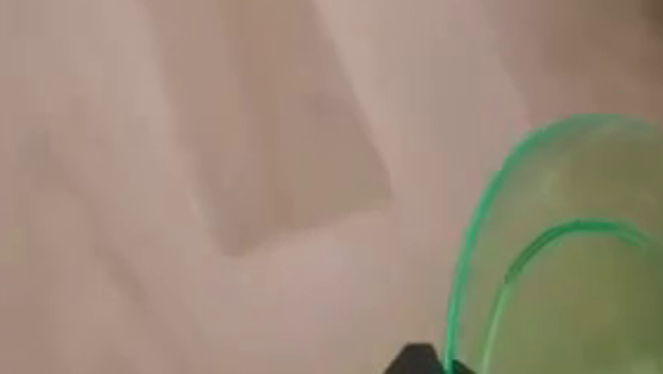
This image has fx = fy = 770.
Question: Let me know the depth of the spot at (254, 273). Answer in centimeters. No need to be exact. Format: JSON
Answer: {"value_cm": 19}

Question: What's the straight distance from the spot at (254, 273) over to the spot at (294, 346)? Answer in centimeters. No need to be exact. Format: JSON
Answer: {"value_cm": 2}

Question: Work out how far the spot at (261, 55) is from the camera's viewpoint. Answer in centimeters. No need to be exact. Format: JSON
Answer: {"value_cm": 21}

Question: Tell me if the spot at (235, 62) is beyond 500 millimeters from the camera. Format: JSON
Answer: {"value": false}

